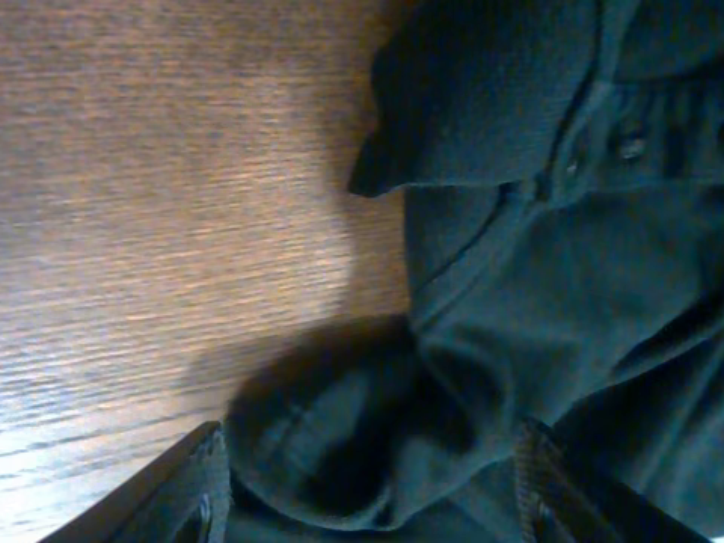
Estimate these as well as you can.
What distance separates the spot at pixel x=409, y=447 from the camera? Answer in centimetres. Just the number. 15.2
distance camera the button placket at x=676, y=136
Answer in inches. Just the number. 5.3
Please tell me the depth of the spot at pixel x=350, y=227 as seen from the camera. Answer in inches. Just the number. 5.7
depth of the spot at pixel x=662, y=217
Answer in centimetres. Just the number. 15.3
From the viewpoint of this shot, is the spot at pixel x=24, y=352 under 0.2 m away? Yes.
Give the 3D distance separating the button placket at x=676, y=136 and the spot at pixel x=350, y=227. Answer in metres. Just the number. 0.096
